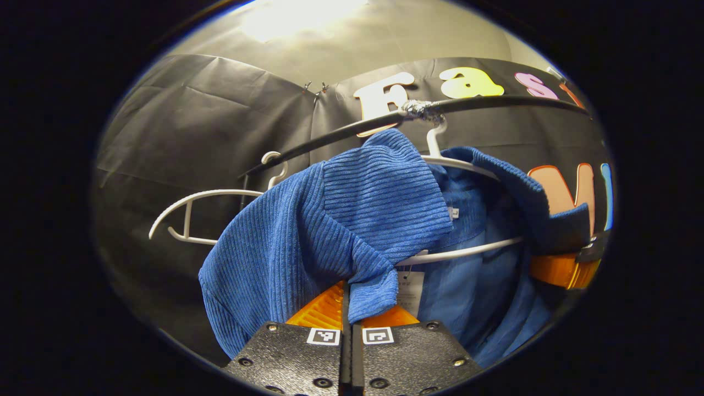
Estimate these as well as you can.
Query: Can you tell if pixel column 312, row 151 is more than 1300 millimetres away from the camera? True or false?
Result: False
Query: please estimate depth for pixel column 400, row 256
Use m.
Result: 0.103 metres
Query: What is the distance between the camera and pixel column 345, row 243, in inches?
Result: 4.2 inches
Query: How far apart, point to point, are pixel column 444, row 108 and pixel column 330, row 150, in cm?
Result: 51.0 centimetres
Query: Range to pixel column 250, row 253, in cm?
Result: 10.7 centimetres
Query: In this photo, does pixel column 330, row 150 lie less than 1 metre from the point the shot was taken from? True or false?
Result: True
